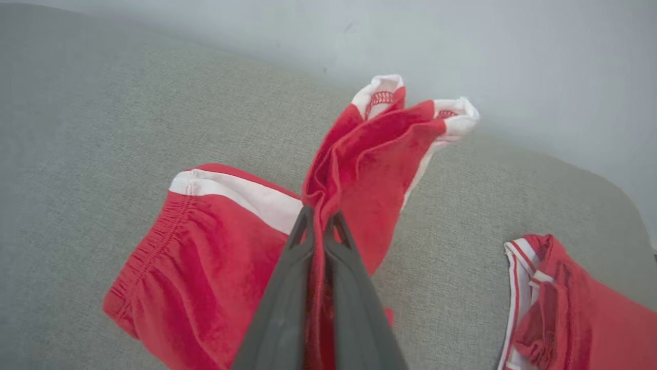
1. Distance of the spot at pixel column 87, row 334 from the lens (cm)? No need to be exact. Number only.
19
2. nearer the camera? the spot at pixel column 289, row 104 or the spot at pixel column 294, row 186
spot at pixel column 294, row 186
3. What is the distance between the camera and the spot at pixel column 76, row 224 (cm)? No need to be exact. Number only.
22
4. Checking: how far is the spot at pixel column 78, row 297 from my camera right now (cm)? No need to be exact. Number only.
20
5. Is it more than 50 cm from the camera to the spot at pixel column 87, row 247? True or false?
false
